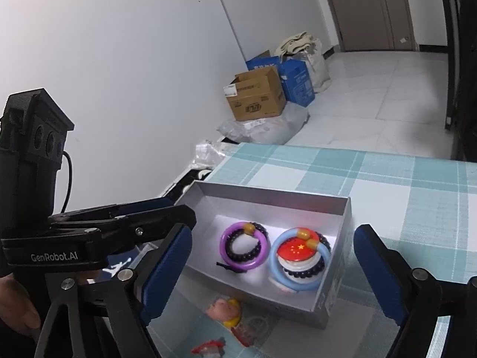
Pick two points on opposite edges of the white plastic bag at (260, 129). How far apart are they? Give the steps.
True size ≈ 43.8 cm
Endpoints: (230, 139), (308, 116)
Size in the image = √((308 - 230)² + (139 - 116)²) = 81 px
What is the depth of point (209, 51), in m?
1.093
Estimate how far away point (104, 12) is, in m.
0.603
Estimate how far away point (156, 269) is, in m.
0.077
